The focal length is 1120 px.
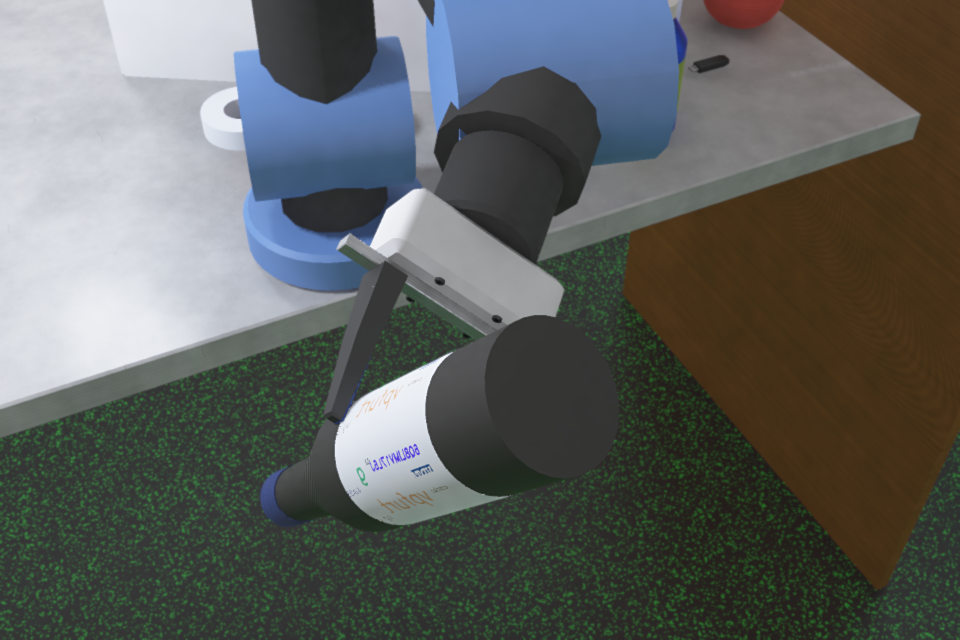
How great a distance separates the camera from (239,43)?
1007mm

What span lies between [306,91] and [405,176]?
0.309 ft

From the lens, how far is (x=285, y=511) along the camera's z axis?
0.56 metres

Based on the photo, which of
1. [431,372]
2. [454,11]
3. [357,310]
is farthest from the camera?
[454,11]

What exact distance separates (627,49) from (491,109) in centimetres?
8.0

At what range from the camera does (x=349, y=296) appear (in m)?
0.83

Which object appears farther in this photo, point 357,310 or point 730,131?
point 730,131

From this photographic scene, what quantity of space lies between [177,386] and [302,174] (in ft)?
4.41

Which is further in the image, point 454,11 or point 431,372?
point 454,11

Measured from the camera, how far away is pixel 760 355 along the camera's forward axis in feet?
5.98

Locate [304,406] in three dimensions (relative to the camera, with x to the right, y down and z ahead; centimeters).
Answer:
(-31.3, 15.4, 199.2)

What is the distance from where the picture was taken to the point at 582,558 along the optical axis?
5.796 ft

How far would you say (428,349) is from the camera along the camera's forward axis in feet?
6.88

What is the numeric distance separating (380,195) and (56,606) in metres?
1.17

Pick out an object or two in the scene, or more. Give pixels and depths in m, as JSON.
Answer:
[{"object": "bottle", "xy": [459, 432], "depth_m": 0.398}]

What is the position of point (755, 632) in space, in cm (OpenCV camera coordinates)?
(41.2, 46.8, 167.5)

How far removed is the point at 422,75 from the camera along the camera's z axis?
101.4cm

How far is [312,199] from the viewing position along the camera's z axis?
2.639ft
